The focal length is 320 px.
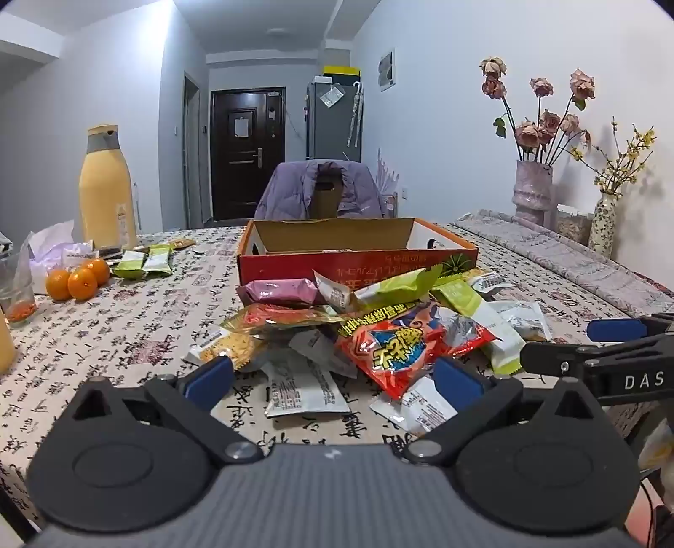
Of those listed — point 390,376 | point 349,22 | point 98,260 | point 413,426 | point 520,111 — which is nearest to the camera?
point 413,426

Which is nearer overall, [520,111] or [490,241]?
[490,241]

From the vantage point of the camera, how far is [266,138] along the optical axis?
4452 millimetres

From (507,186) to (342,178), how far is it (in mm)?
732

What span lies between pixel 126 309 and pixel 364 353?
1.091 feet

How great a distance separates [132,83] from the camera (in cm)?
199.8

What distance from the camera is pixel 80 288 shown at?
0.366m

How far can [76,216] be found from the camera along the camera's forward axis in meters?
2.288

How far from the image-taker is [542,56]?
0.711m

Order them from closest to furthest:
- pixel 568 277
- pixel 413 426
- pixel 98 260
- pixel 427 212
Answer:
pixel 413 426 < pixel 98 260 < pixel 568 277 < pixel 427 212

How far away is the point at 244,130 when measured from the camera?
14.212 feet

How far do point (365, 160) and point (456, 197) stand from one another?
1.742 meters

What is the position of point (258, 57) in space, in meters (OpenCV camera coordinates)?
(-1.122, -3.293, 3.694)

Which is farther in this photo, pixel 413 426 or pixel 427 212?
pixel 427 212

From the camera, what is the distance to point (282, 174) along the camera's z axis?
136.4 centimetres

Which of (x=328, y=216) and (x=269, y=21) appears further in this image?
(x=269, y=21)

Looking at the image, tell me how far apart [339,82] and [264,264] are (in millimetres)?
3271

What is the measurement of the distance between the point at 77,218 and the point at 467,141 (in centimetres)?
333.2

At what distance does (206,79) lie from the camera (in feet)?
12.231

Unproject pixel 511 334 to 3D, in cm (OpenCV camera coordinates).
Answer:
(18.1, 5.4, 28.2)

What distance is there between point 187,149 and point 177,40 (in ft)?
4.830

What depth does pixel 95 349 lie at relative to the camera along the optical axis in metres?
0.273

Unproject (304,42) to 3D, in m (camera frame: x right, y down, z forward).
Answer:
(-0.406, -3.300, 3.430)
